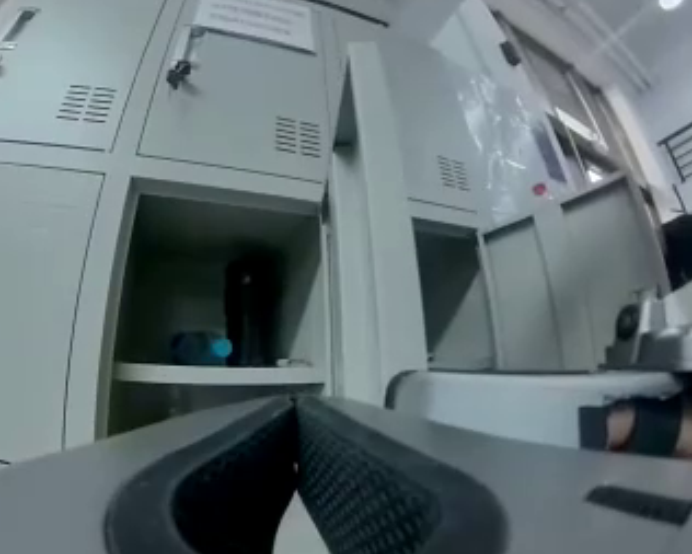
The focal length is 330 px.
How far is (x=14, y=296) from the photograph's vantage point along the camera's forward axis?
0.232m

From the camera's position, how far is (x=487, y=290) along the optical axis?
1.736 feet

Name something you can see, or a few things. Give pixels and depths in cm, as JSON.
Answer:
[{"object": "shelf", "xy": [209, 377], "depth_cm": 30.8}, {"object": "dark bottle", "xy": [248, 303], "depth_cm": 56.4}]

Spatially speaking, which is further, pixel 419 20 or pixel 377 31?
pixel 419 20

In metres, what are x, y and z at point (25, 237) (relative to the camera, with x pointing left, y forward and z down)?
(0.331, 0.247, -0.034)

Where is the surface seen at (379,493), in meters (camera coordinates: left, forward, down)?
(-0.010, 0.076, 0.054)

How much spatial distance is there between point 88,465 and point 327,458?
0.214 feet

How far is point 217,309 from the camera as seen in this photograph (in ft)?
2.104

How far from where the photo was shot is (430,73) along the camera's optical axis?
2.080 feet

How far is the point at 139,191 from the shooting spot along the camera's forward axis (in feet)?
1.094

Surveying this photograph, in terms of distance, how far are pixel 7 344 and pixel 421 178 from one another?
585 mm

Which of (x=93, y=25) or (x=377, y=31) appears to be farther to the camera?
(x=377, y=31)

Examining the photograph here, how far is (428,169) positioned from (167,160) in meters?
0.403

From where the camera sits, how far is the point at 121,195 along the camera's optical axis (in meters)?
0.307

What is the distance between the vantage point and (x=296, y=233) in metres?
0.510

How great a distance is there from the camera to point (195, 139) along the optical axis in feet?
1.194

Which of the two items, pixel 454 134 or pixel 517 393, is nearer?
pixel 517 393

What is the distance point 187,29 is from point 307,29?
0.730 feet
